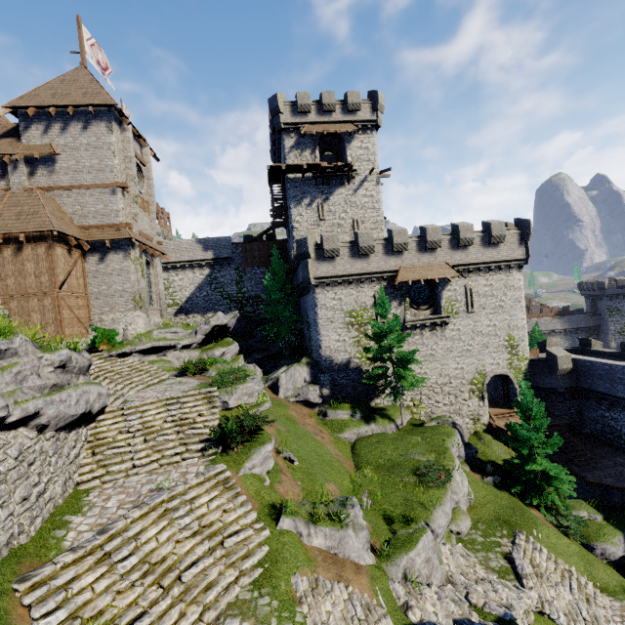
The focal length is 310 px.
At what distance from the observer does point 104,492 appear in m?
10.4

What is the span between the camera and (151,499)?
9.59m

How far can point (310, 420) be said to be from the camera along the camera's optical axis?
23281mm

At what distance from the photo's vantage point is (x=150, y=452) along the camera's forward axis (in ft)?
39.7

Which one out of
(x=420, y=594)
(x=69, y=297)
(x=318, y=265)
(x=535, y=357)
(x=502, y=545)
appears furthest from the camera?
(x=535, y=357)

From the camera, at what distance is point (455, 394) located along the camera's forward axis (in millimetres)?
27859

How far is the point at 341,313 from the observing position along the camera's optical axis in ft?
88.4

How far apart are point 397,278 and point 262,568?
865 inches

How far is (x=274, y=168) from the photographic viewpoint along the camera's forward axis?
98.5ft

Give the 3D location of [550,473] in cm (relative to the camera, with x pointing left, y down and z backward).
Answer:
(-1529, 1033, -2009)

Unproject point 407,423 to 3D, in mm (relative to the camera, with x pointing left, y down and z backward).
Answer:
(-7560, 8801, -24812)

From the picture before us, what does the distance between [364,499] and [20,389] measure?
562 inches

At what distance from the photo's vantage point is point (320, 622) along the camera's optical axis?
26.0ft

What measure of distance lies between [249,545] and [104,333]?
16.3 metres

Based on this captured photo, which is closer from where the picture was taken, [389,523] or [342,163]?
[389,523]

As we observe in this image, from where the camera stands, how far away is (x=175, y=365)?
2264 centimetres

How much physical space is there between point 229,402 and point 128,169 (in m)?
19.2

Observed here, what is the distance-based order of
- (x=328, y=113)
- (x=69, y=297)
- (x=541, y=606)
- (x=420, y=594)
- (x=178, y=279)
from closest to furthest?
(x=420, y=594)
(x=541, y=606)
(x=69, y=297)
(x=328, y=113)
(x=178, y=279)

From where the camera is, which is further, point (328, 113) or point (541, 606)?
point (328, 113)

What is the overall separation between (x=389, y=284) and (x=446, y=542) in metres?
18.2

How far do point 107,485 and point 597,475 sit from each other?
98.8ft

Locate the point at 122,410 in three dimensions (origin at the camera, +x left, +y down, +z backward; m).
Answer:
(8.26, 4.27, -13.59)

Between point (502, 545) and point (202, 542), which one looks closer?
point (202, 542)
